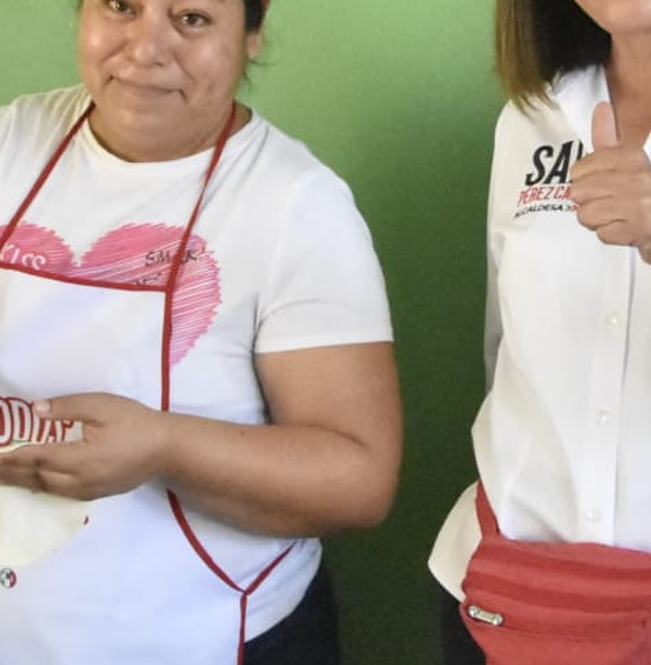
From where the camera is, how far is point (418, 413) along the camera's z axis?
187 centimetres

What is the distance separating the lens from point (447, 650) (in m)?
1.53

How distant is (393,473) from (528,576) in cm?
19

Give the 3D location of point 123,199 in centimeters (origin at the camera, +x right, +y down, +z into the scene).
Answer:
(-20, -13, 152)

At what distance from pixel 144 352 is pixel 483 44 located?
0.60 metres

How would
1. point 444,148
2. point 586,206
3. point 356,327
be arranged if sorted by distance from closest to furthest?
1. point 586,206
2. point 356,327
3. point 444,148

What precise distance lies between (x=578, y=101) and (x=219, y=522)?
21.1 inches

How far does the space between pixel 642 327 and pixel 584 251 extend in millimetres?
91

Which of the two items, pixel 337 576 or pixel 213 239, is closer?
pixel 213 239

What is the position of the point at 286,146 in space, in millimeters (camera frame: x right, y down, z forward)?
(-40, -189, 1557)

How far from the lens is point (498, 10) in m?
1.51

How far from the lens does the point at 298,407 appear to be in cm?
147

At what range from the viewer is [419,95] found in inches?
71.5

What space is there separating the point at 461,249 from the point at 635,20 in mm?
507

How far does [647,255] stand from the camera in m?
1.19

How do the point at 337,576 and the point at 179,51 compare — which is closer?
the point at 179,51

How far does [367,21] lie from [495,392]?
1.80 feet

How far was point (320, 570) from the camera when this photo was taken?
1.68 m

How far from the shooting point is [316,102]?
1844 millimetres

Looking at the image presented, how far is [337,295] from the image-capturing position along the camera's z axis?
58.1 inches

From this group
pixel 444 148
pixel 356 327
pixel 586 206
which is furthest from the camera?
pixel 444 148

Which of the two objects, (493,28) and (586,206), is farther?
(493,28)

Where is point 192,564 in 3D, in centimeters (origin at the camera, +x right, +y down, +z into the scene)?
(-13, 23, 148)
